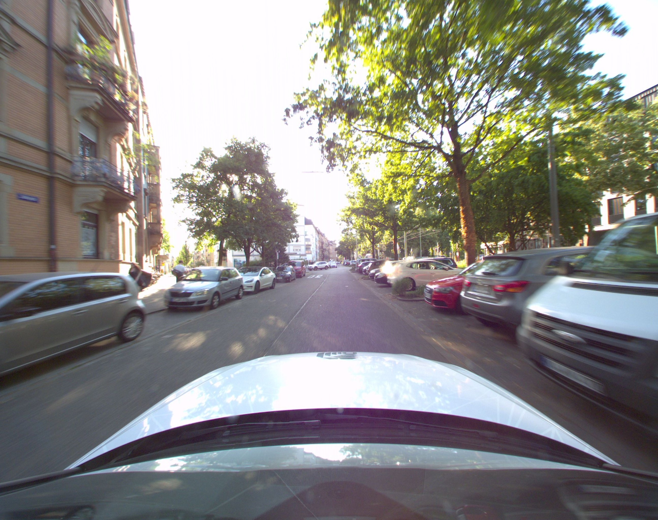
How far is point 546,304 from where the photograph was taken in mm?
2557

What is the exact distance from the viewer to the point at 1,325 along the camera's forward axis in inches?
127

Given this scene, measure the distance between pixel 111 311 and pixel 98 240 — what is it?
875 cm

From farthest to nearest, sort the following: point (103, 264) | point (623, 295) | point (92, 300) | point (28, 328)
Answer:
point (103, 264), point (92, 300), point (28, 328), point (623, 295)

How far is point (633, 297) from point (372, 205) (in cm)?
2025

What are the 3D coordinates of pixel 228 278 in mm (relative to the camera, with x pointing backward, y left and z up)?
(-9887, 4217, -798)

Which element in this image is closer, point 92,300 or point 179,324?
point 92,300

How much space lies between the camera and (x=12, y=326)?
3283 millimetres

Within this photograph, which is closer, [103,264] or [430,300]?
[430,300]

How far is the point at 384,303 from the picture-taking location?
8.54 metres

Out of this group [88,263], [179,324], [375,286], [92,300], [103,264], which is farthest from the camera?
[375,286]

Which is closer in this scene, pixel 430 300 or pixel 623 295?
pixel 623 295

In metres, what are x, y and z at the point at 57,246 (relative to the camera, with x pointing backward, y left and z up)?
(-8.49, 9.53, 0.42)

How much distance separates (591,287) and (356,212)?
1703 centimetres

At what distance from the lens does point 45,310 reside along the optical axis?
357 centimetres

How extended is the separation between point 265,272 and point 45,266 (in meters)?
8.82

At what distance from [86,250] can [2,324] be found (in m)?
9.11

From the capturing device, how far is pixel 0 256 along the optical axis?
23.6 ft

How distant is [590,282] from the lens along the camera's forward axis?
2.41m

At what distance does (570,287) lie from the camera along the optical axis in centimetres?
253

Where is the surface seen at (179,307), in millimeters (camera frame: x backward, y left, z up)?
(-8481, 5314, -1653)

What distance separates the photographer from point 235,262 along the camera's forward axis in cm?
6414

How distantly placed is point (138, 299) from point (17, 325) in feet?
6.61
